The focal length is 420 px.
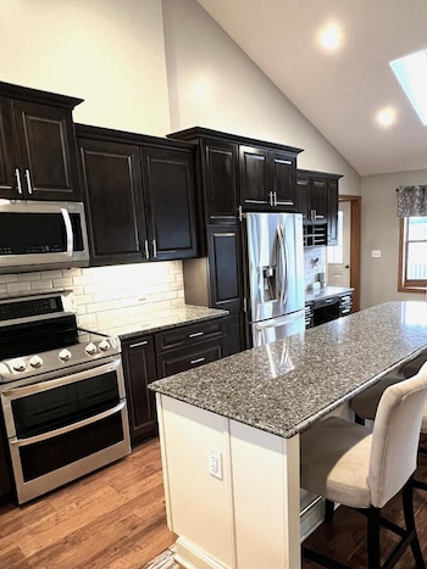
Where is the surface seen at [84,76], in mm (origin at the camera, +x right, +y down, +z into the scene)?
(-949, -1571, 3496)

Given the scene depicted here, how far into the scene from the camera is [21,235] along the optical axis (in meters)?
2.76

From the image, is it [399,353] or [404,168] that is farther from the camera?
[404,168]

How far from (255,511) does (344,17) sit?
14.3 feet

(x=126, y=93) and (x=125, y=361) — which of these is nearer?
(x=125, y=361)

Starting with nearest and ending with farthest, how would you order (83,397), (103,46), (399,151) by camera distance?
(83,397)
(103,46)
(399,151)

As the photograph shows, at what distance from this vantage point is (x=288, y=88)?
209 inches

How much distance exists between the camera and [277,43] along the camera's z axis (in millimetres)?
4624

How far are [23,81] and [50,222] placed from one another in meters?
1.08

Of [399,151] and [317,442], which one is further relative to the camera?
[399,151]

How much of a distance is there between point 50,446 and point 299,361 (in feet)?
5.44

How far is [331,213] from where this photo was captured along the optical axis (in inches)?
216

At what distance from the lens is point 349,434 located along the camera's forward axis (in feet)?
5.83

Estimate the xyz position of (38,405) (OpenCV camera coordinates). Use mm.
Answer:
(-1010, 730, 2563)

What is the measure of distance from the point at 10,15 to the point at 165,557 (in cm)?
350

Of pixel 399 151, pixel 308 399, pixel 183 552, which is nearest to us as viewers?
pixel 308 399

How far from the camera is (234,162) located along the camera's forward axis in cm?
395

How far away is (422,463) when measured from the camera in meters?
2.57

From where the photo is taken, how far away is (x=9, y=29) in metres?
3.14

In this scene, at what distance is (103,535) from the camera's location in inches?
87.2

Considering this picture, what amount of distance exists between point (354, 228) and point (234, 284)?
3.88 m

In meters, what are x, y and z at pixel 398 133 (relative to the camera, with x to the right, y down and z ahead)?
(2.50, -1.99, 5.50)

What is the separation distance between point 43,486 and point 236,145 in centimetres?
311
